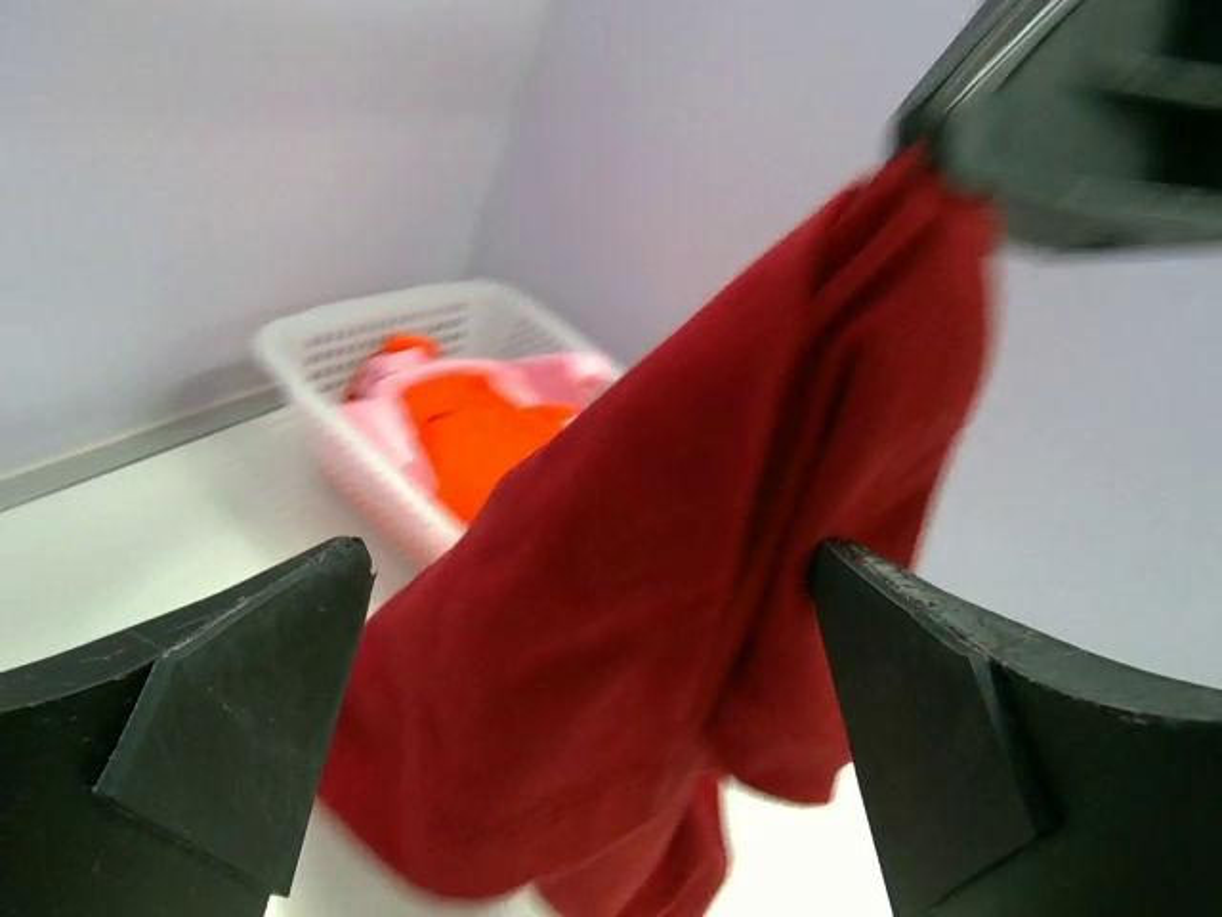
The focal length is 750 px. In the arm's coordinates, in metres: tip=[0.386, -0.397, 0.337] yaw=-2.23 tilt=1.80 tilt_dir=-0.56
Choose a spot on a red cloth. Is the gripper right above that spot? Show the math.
Red cloth: pixel (608, 650)
Spot straight below the gripper: (587, 550)
Gap right in the image ≈ 0.010 m
Gap up in the image ≈ -0.010 m
Image right, in the arm's axes = (cos(yaw), sin(yaw)) = (cos(-2.23), sin(-2.23)) = (-0.612, -0.790)
Image up, in the arm's axes = (-sin(yaw), cos(yaw)) = (0.790, -0.612)
Move = gap right × image right + gap up × image up = 0.010 × (-0.612, -0.790) + (-0.010) × (0.790, -0.612) = (-0.014, -0.002) m
New position = tip + move = (0.386, -0.397) + (-0.014, -0.002) = (0.372, -0.399) m
Distance to move = √((-0.014)² + (-0.002)²) = 0.014 m
Lined up (within 0.02 m)? 0.014 < 0.02, so yes
